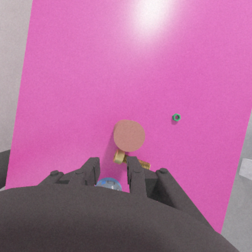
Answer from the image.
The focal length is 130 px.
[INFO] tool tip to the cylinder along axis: 4.0 in
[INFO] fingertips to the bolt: 6.4 in
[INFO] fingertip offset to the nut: 5.4 in to the right, 0.9 in up, 7.8 in forward
